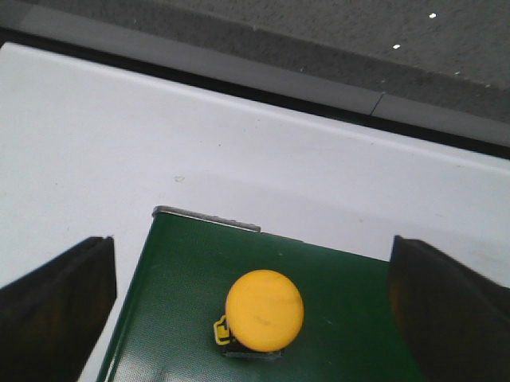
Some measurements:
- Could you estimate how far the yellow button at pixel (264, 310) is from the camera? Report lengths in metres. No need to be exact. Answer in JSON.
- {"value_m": 0.20}
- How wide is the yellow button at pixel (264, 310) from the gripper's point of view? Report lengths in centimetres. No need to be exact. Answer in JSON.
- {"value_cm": 4}
